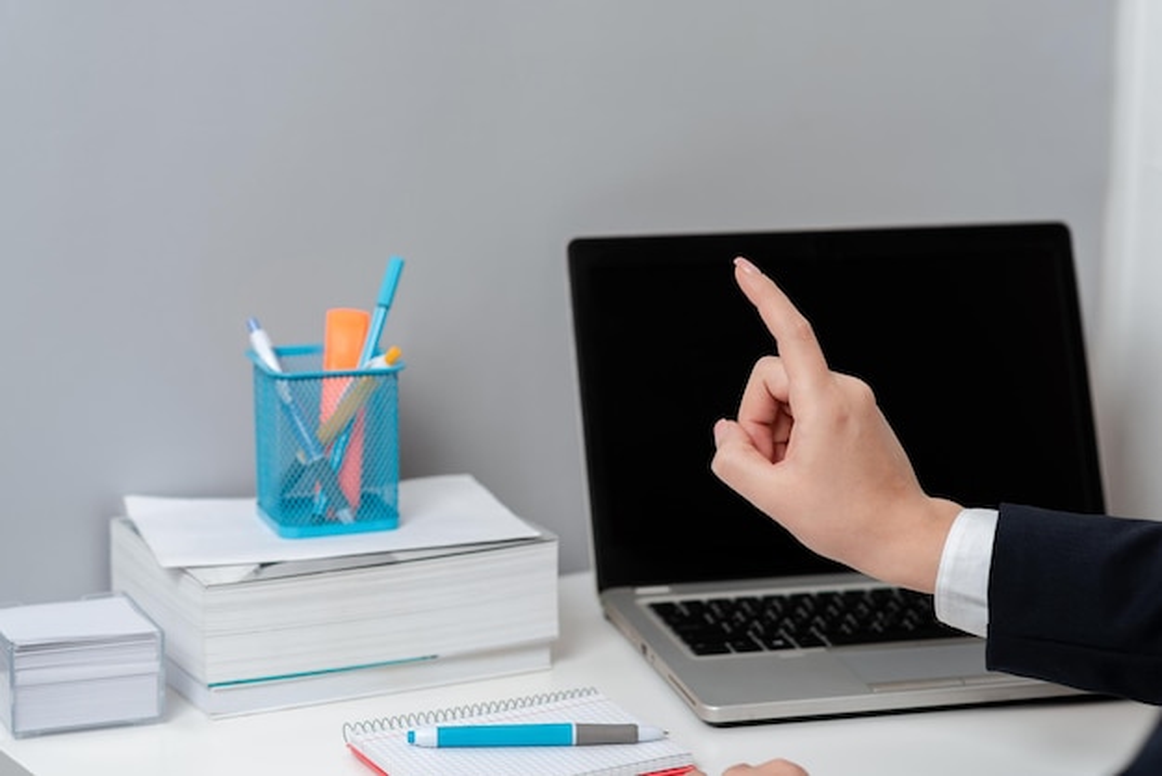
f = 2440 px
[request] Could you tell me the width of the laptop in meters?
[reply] roughly 0.40 meters
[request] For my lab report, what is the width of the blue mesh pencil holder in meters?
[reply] roughly 0.09 meters
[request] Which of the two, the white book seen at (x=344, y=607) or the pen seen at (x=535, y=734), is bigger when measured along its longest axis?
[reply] the white book
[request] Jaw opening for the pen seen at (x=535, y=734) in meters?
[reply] roughly 0.01 meters
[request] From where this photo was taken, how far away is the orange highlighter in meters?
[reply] roughly 1.48 meters
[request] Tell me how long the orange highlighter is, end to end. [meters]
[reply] roughly 0.13 meters
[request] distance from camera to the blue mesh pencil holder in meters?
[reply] roughly 1.48 meters
